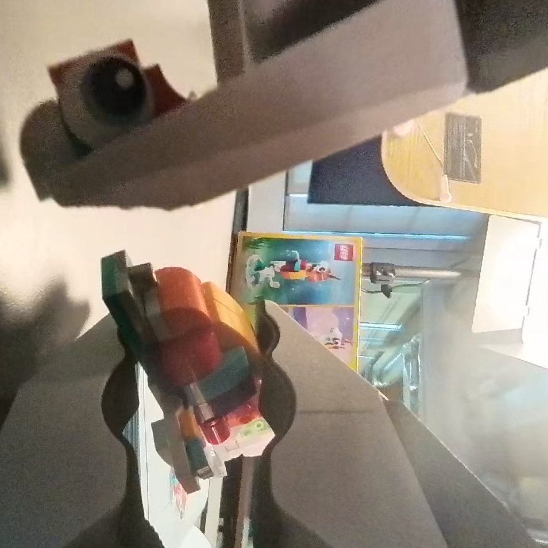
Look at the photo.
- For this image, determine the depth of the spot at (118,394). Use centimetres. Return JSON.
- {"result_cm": 9.4}
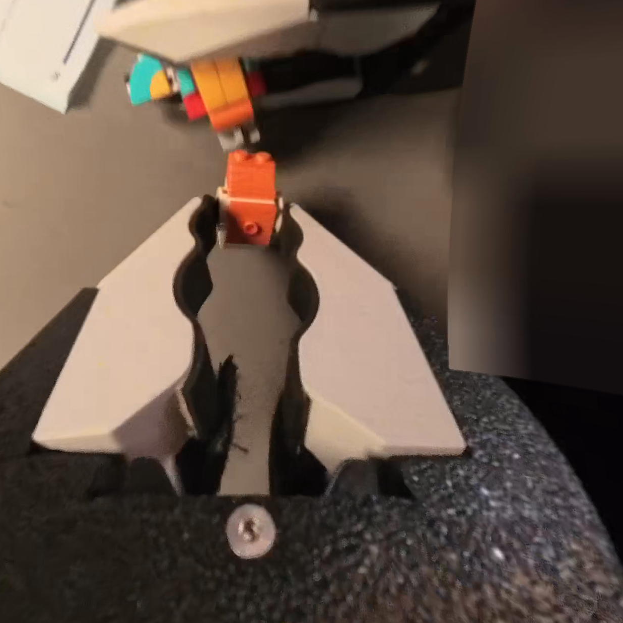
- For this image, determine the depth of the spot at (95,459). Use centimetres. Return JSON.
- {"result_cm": 6.1}
